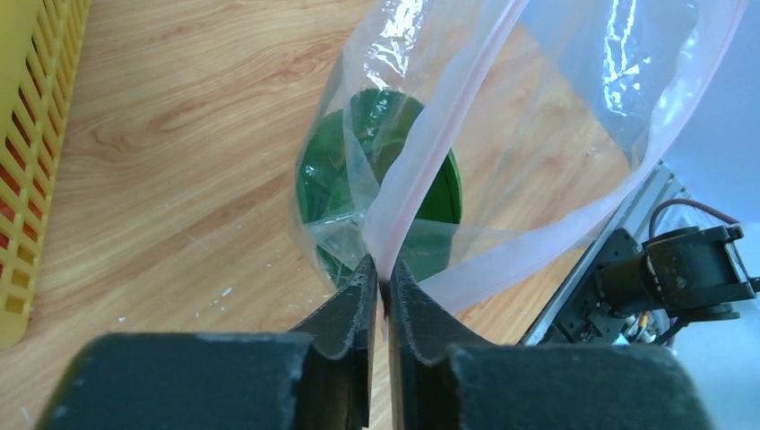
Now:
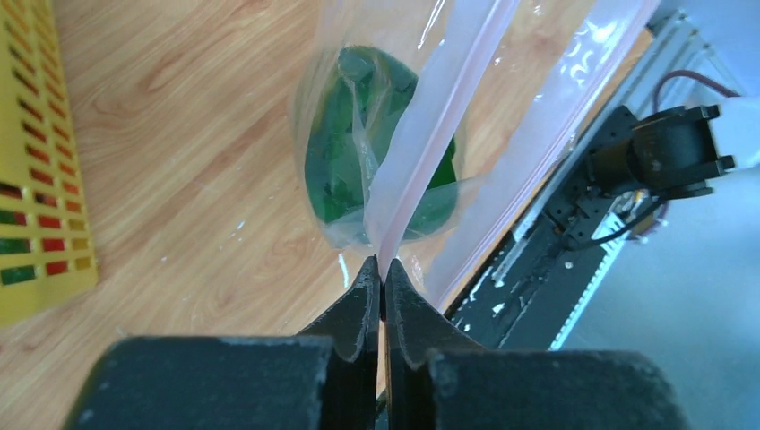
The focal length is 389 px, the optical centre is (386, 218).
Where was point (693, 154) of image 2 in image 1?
[718, 274]
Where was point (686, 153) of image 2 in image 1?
[711, 272]
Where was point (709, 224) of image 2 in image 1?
[713, 360]
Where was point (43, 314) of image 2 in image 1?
out of view
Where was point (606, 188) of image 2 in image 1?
[616, 306]
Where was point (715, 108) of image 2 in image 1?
[736, 230]
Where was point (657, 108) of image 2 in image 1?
[652, 234]
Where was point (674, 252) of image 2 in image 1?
hidden
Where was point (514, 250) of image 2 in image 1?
hidden
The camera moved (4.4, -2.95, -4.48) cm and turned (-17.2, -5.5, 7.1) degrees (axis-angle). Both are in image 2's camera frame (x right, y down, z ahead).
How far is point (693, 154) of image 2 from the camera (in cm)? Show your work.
Same point in image 1: (718, 274)
Lens distortion: small
With the camera's turn undone = (718, 274) rotated by (17.2, 5.5, -7.1) degrees = (793, 107)
Disparity in x = 793 − 693 = 100 px
Pixels from centre = 793 − 386 = 407 px
Depth = (focal length × move right − pixels from centre × move ahead) ÷ disparity = (389 × 4.4 − 407 × (-4.48)) ÷ 100 = (1711.6 − (-1823.36)) ÷ 100 = 3534.96 ÷ 100 = 35.3 cm
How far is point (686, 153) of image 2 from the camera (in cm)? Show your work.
Same point in image 1: (711, 272)
Lens distortion: small
With the camera's turn undone = (711, 272) rotated by (17.2, 5.5, -7.1) degrees = (785, 106)
Disparity in x = 785 − 686 = 99 px
Pixels from centre = 785 − 386 = 399 px
Depth = (focal length × move right − pixels from centre × move ahead) ÷ disparity = (389 × 4.4 − 399 × (-4.48)) ÷ 99 = (1711.6 − (-1787.52)) ÷ 99 = 3499.12 ÷ 99 = 35.3 cm
